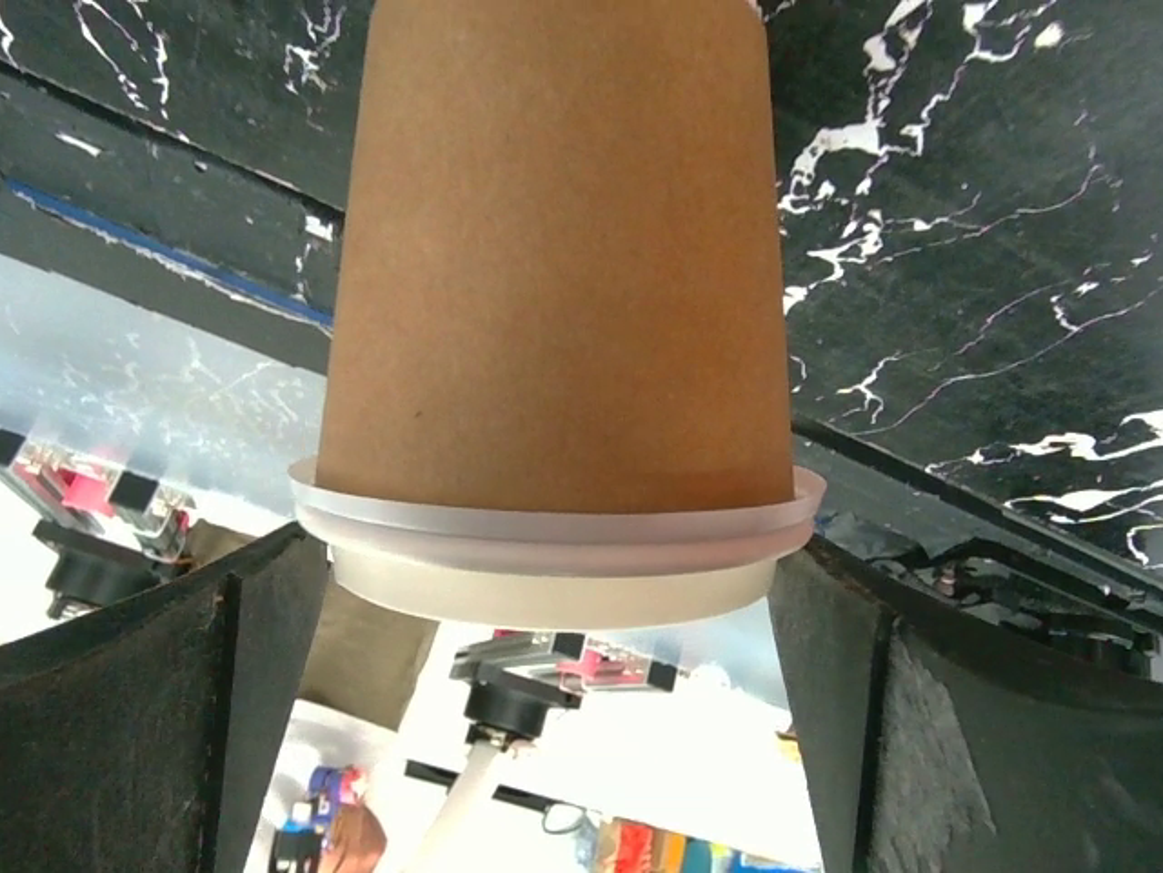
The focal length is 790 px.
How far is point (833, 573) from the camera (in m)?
0.114
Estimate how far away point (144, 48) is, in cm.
19.9
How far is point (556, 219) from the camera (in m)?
0.111
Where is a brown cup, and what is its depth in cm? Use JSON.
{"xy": [556, 355], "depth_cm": 11.0}
